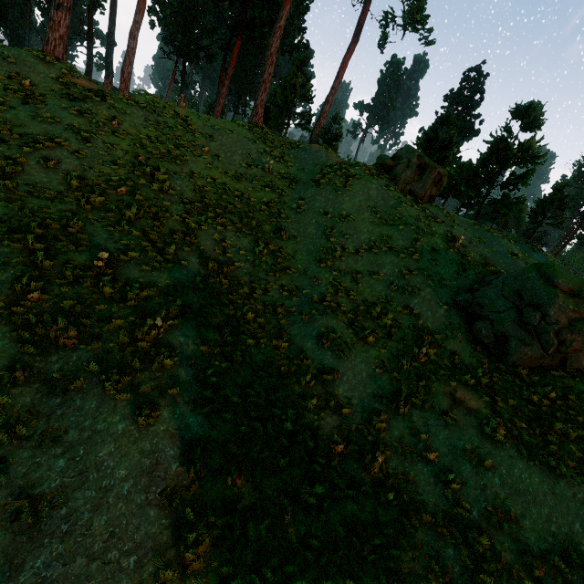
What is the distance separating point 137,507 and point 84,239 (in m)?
7.92

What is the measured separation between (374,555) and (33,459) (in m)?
7.62

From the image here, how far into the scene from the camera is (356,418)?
907 centimetres

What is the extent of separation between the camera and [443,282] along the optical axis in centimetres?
1304

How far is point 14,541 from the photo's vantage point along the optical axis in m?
4.91

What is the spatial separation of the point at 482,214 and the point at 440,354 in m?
35.6

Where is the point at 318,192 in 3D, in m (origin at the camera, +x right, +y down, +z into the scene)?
(1.43, -5.27, 15.53)

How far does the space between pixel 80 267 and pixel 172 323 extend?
3.17 metres

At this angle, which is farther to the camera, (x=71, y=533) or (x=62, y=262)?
(x=62, y=262)

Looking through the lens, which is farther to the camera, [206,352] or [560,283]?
[560,283]

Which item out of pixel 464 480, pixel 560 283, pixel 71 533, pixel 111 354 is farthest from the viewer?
pixel 560 283

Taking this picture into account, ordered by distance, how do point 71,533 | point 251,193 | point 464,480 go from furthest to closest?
1. point 251,193
2. point 464,480
3. point 71,533

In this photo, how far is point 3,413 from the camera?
5.68 metres

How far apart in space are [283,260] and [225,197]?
434cm

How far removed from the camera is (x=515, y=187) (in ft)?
80.6

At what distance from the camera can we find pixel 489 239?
673 inches

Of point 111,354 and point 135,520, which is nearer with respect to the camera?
point 135,520

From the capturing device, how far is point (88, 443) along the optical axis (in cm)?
580

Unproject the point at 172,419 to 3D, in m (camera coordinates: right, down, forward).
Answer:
(-2.75, 2.92, 6.69)

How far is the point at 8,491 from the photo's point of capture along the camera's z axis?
5.18m

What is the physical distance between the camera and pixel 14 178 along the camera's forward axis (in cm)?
989

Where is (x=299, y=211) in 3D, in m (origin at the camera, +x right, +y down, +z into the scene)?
(0.39, -4.08, 14.77)

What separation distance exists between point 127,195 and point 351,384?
1117cm
